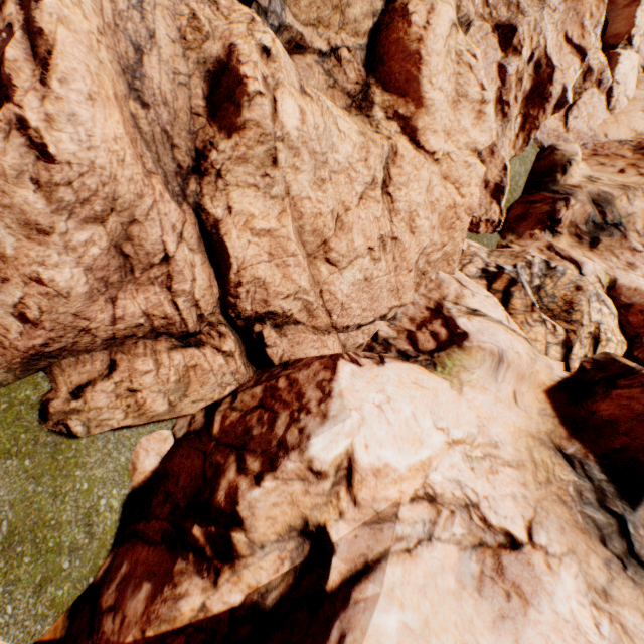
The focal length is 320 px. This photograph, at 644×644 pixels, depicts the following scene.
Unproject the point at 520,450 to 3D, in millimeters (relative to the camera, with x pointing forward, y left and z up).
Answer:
(6043, -3730, -2408)

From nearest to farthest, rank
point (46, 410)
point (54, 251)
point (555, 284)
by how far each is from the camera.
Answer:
1. point (54, 251)
2. point (46, 410)
3. point (555, 284)

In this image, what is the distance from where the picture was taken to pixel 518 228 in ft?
32.7

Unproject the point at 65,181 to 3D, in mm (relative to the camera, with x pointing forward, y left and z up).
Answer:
(3859, 3069, 1682)

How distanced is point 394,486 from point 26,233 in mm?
5860

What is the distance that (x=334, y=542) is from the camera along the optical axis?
169 inches

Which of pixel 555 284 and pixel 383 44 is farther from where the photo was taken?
pixel 555 284

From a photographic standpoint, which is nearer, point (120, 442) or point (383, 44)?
point (120, 442)

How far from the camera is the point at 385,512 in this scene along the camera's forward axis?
4418mm

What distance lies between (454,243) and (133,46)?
678 cm

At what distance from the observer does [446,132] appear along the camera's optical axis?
6.69 meters

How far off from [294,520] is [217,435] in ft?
5.84

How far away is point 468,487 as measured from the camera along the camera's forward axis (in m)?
5.02

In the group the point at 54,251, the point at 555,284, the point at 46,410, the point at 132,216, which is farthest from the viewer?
the point at 555,284

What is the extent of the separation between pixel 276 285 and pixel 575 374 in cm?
736

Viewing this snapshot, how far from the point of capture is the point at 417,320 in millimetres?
7117

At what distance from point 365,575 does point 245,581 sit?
1494 mm

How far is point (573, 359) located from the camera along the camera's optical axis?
7.72 meters

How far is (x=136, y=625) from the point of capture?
153 inches

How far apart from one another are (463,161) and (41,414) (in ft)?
30.0

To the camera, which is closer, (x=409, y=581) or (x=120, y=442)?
(x=409, y=581)

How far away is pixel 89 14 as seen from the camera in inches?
153

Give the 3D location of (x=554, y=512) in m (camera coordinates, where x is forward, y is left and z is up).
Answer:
(5.23, -3.78, -3.10)
